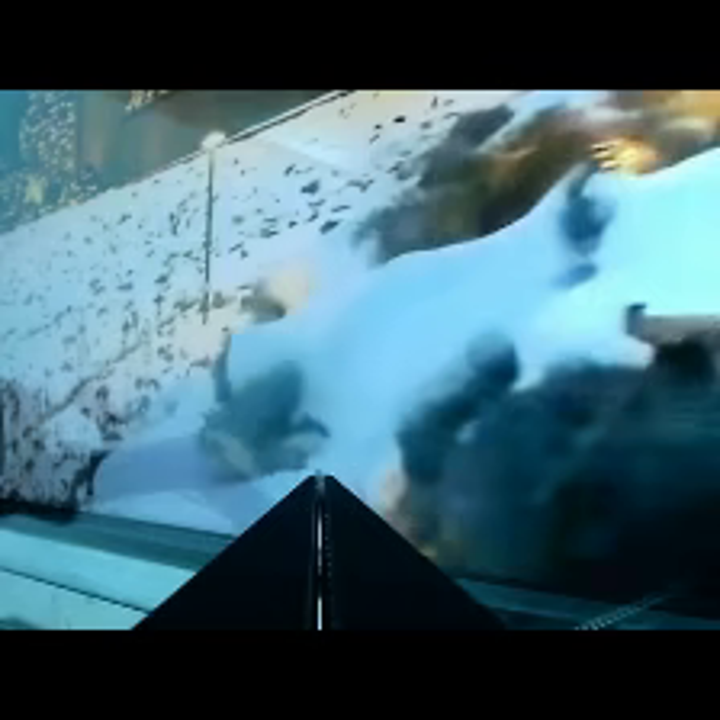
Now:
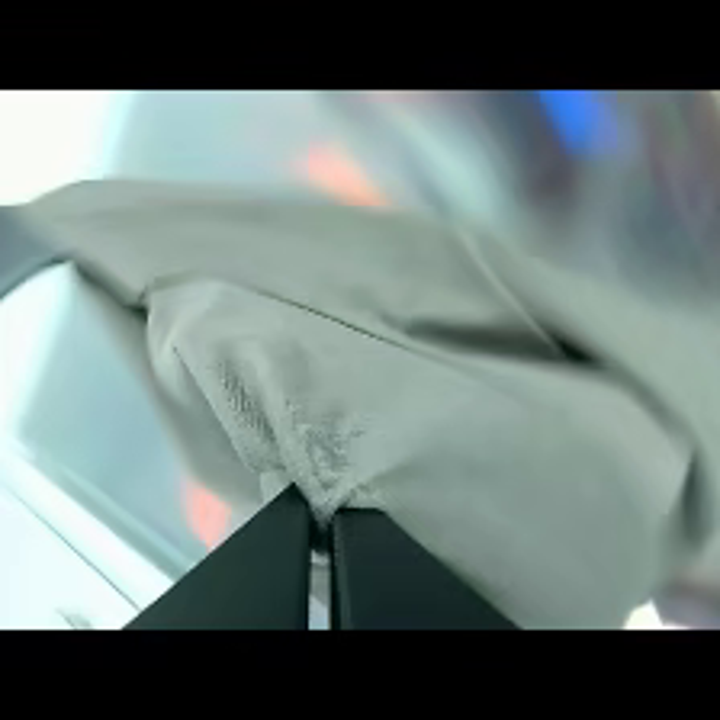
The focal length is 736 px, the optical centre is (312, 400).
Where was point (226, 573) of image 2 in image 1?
on the gripper
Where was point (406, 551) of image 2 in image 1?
on the gripper
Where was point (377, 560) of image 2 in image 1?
on the gripper
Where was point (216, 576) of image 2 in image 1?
on the gripper
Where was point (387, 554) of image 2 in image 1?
on the gripper
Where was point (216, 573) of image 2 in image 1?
on the gripper
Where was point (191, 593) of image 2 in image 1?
on the gripper
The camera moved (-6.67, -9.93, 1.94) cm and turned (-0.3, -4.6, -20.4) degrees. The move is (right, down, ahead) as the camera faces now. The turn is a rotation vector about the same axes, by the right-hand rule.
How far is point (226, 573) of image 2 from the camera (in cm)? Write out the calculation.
Match in image 1: it moves with the camera, so can't triangulate
Depth ≈ 13.7 cm
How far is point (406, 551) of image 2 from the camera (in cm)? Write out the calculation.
Match in image 1: it moves with the camera, so can't triangulate
Depth ≈ 14.8 cm
